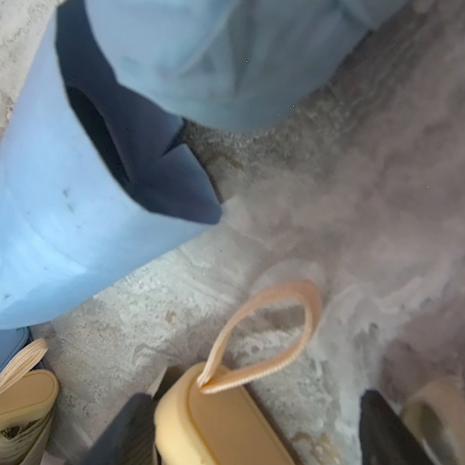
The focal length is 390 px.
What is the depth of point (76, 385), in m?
0.267
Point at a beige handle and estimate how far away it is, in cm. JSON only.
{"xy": [301, 291], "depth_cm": 10.7}
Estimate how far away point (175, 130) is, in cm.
12.3
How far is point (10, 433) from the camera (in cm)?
26.9
